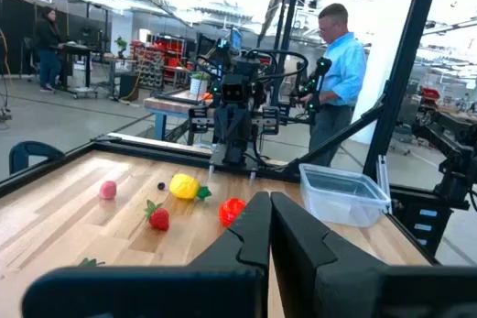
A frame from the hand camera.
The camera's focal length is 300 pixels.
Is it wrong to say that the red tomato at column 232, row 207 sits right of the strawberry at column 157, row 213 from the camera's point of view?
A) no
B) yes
A
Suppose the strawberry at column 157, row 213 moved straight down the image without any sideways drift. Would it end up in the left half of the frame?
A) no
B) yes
B
